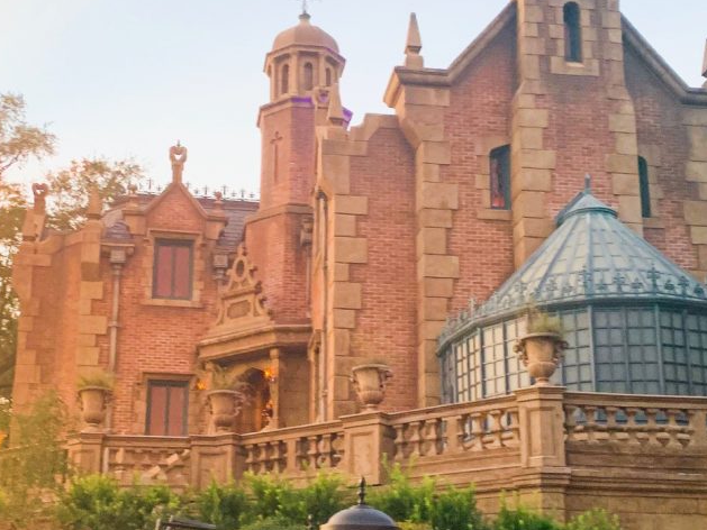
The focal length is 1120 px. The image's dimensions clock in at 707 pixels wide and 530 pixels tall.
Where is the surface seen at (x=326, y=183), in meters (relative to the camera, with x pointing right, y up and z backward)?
(-0.59, 1.75, -24.33)

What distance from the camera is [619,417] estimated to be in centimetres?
1625

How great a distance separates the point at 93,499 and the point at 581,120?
1427 centimetres

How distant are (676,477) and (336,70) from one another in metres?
26.4

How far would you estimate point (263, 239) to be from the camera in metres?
32.9

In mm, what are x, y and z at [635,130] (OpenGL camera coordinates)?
(6232, 2950, -25307)

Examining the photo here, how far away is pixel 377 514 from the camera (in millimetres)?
4677

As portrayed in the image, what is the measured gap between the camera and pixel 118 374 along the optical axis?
99.6ft

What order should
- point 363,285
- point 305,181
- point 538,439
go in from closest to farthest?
1. point 538,439
2. point 363,285
3. point 305,181

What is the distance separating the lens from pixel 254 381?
3023 cm

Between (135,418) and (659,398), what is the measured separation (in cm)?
1746

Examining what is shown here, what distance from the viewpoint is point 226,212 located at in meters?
35.7

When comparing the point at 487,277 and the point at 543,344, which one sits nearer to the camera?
the point at 543,344

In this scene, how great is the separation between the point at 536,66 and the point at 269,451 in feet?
38.1

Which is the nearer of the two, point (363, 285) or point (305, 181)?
point (363, 285)

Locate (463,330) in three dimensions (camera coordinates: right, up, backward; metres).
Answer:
(2.07, -1.25, -21.13)

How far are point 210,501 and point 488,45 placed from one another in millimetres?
14051

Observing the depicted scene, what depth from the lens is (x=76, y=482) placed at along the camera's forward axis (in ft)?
53.8

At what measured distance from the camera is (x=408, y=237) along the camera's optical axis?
24.2m

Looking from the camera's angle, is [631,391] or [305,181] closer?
[631,391]

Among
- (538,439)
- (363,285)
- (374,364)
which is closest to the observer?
(538,439)

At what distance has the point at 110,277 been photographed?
3148 cm

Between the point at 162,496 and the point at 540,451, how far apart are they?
5.43m
